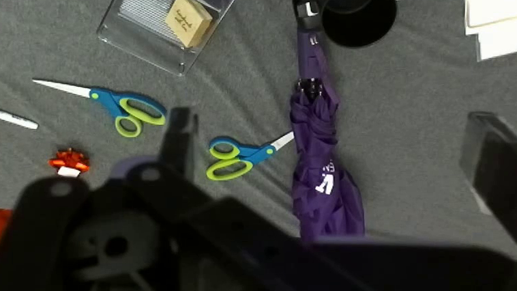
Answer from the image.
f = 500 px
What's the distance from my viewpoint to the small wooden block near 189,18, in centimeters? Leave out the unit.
64.1

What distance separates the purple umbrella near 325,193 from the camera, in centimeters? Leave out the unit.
78.6

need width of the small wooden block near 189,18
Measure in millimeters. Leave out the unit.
55

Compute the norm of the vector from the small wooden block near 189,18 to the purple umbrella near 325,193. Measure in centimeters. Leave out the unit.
35.8

